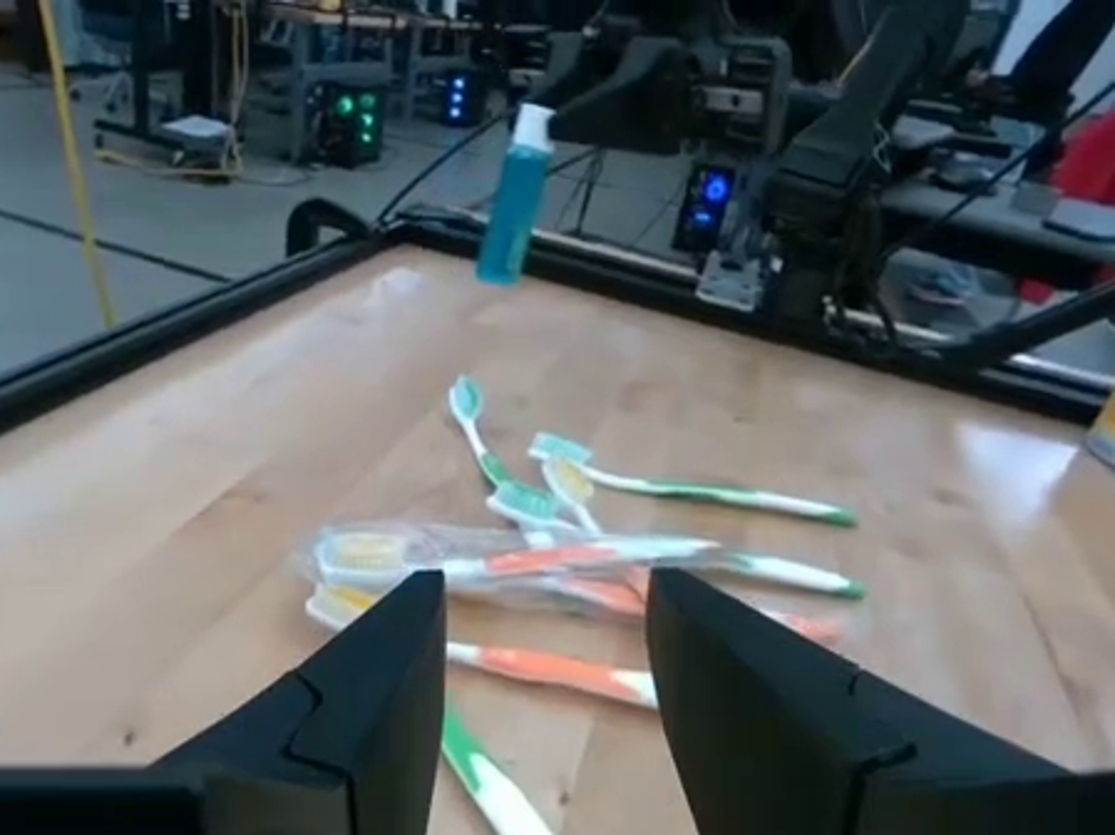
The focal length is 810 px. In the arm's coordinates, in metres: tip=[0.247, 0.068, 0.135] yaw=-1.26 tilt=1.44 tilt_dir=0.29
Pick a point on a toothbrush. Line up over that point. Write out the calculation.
Toothbrush: at (552, 446)
Spot straight below the gripper: below the image
Offset right in the image ≈ 0.054 m
Offset up in the image ≈ 0.296 m
Image right, in the arm's axes = (cos(yaw), sin(yaw)) = (cos(-1.26), sin(-1.26)) = (0.306, -0.952)
Image up, in the arm's axes = (-sin(yaw), cos(yaw)) = (0.952, 0.306)
Move = offset right × image right + offset up × image up = 0.054 × (0.306, -0.952) + 0.296 × (0.952, 0.306) = (0.298, 0.039) m
New position = tip + move = (0.247, 0.068) + (0.298, 0.039) = (0.545, 0.107) m
Distance to move = √(0.298² + 0.039²) = 0.301 m
Lined up before moving (within 0.02 m)? 0.301 ≥ 0.02, so no
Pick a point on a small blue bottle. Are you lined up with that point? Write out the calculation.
Small blue bottle: at (525, 170)
Spot straight below the gripper: below the image
Offset right in the image ≈ 0.016 m
Offset up in the image ≈ 0.342 m
Image right, in the arm's axes = (cos(yaw), sin(yaw)) = (cos(-1.26), sin(-1.26)) = (0.306, -0.952)
Image up, in the arm's axes = (-sin(yaw), cos(yaw)) = (0.952, 0.306)
Move = offset right × image right + offset up × image up = 0.016 × (0.306, -0.952) + 0.342 × (0.952, 0.306) = (0.330, 0.089) m
New position = tip + move = (0.247, 0.068) + (0.330, 0.089) = (0.577, 0.157) m
Distance to move = √(0.330² + 0.089²) = 0.342 m
Lined up (within 0.02 m)? 0.342 ≥ 0.02, so no
